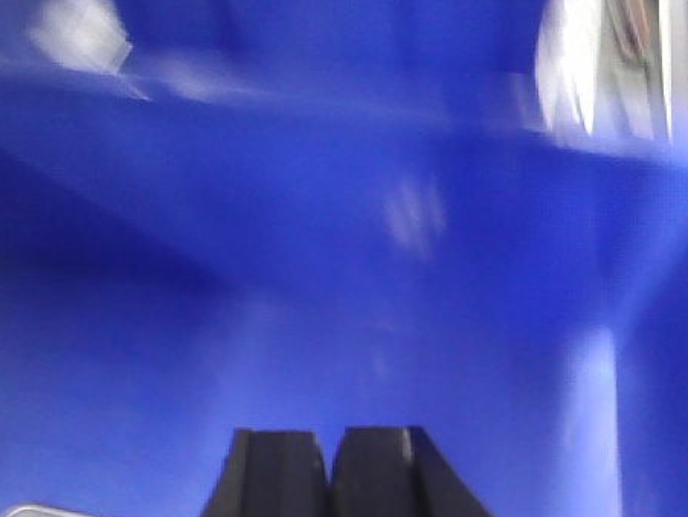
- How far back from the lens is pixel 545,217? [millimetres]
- 384 millimetres
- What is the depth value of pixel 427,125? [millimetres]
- 360 millimetres
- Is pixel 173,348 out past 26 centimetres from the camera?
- Yes
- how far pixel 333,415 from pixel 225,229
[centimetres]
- 12.9 centimetres
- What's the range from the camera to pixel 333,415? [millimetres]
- 448 millimetres
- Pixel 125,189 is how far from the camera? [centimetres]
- 44.6 centimetres
